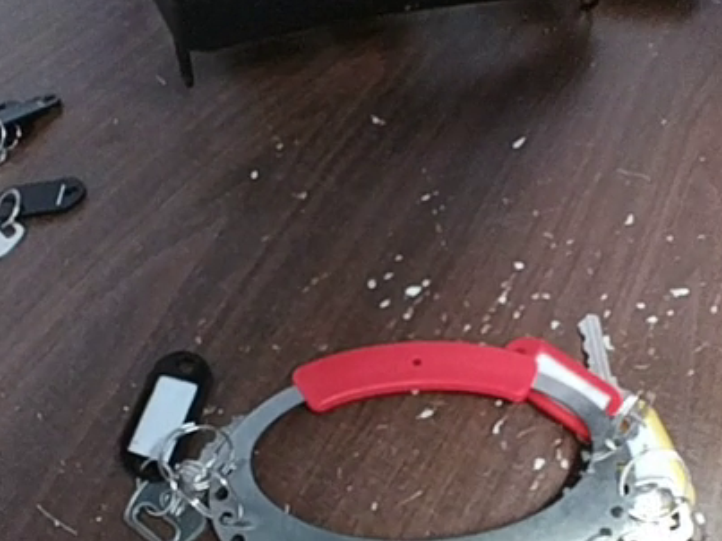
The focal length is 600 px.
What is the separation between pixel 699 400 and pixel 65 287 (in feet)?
0.82

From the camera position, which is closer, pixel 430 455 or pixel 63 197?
pixel 430 455

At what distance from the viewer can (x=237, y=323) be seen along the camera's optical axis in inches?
8.42

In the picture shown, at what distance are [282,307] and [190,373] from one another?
0.04m

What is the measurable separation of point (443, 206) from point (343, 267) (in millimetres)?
53

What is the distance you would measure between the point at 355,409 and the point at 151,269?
0.327 ft

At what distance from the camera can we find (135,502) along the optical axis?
171 mm

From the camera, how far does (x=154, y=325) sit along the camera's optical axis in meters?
0.21

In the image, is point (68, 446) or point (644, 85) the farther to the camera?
point (644, 85)

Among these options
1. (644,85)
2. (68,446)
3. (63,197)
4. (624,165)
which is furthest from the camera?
(644,85)

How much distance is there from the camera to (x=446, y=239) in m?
0.24

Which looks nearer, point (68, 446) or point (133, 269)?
point (68, 446)

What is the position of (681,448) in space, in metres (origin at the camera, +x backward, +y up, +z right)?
(-0.184, -0.061, 0.112)

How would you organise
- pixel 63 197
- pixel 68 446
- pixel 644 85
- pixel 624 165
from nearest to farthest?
pixel 68 446 < pixel 63 197 < pixel 624 165 < pixel 644 85

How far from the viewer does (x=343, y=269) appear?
22.9 centimetres

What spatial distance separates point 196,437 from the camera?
0.18 m

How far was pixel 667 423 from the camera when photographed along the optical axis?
190 mm

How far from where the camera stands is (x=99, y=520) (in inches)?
6.58

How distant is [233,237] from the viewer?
239mm

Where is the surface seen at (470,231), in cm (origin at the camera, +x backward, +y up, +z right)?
(-24.2, 1.6, 4.4)

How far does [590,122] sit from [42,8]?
384 mm

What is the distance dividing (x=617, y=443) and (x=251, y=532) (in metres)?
0.12

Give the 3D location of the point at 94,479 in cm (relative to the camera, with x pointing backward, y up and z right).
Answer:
(-17.6, -6.7, -8.8)
